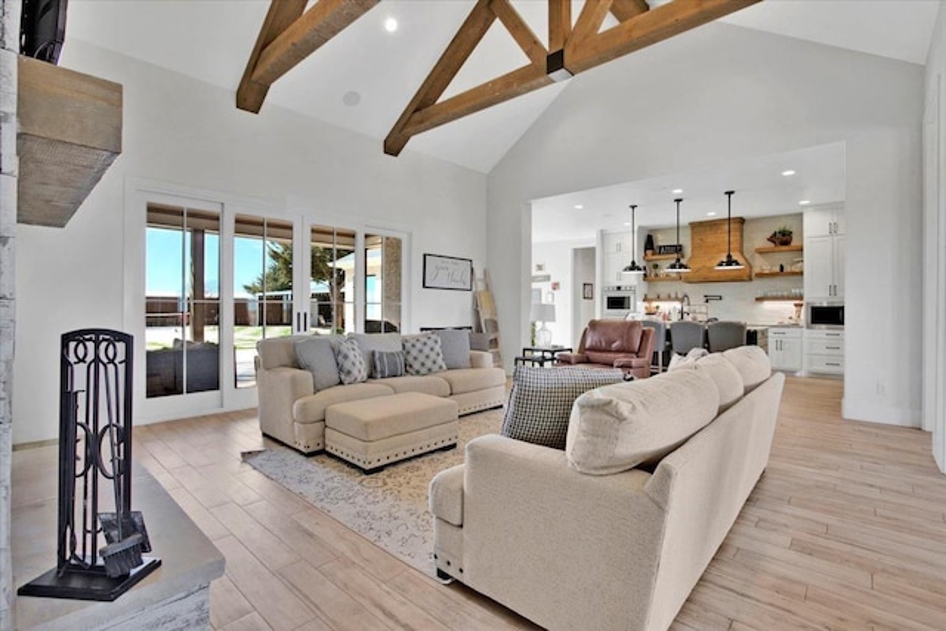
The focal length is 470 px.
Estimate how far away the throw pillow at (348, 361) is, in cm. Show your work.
Endpoints: (345, 337), (355, 383)
Physical span ≈ 40.5 cm
Span in pixels = √((355 - 345)² + (383 - 337)²) = 47 px
Depth = focal length × physical span / span in pixels = 470 × 40.5 / 47 = 405.0 cm
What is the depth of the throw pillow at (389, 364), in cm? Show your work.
Endpoints: (371, 364), (404, 364)
Physical span ≈ 30.7 cm
Span in pixels = 404 - 371 = 33 px
Depth = focal length × physical span / span in pixels = 470 × 30.7 / 33 = 437.2 cm
